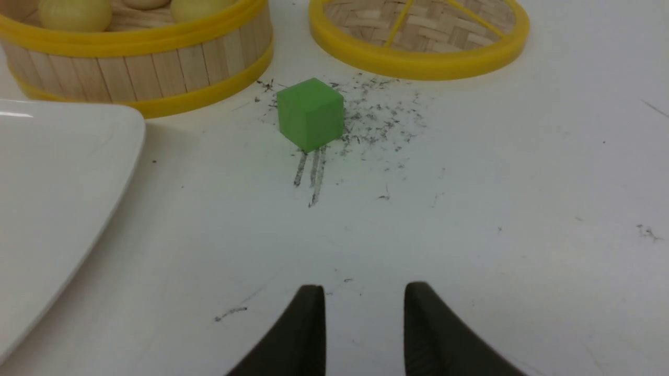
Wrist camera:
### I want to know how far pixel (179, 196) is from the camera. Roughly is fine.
The depth is 30cm.

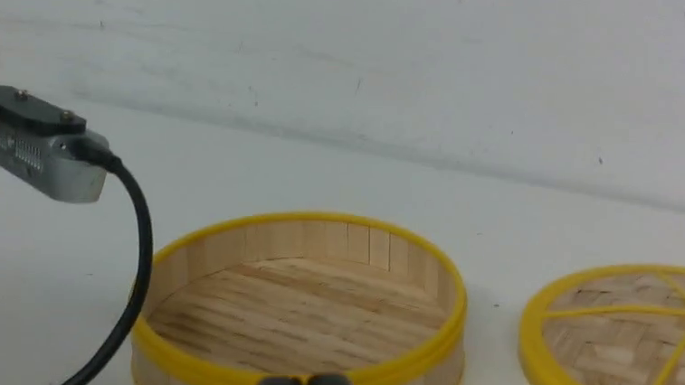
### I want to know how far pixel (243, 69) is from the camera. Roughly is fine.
The depth is 103cm.

